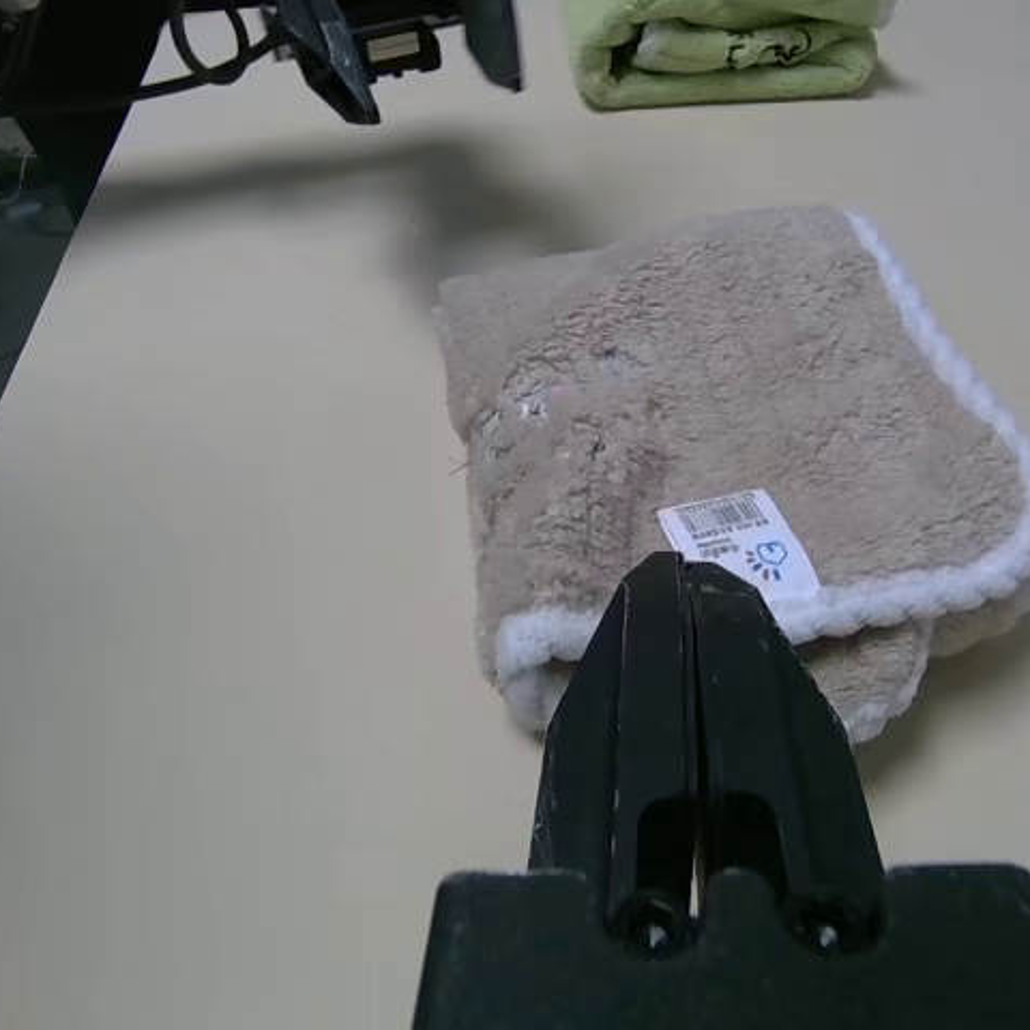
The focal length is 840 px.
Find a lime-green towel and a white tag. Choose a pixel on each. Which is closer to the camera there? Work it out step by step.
Lime-green towel: pixel (638, 52), depth ≈ 45.3 cm
White tag: pixel (739, 531), depth ≈ 18.9 cm
Compare the depths: 18.9 < 45.3
Closer: white tag
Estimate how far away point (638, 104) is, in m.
0.468
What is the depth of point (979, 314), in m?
0.322
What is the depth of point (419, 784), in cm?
19.4
